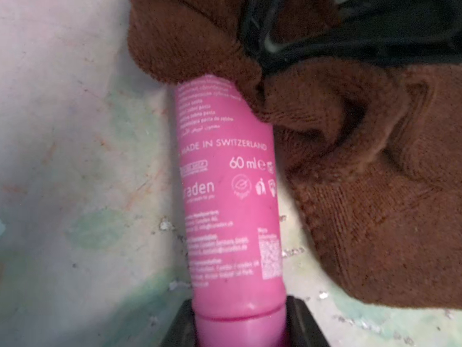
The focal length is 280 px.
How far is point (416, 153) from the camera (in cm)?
9.8
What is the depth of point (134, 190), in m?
0.102
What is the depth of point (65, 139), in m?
0.104
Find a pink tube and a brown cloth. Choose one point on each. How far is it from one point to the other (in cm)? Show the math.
Pink tube: pixel (227, 164), depth ≈ 8.1 cm
Brown cloth: pixel (382, 135), depth ≈ 8.4 cm
Gap across the image ≈ 4.7 cm
Depth gap = 8.4 − 8.1 = 0.3 cm
Straight-line distance = √(gap across the image² + depth gap²) = √(4.7² + 0.3²) = 4.7 cm
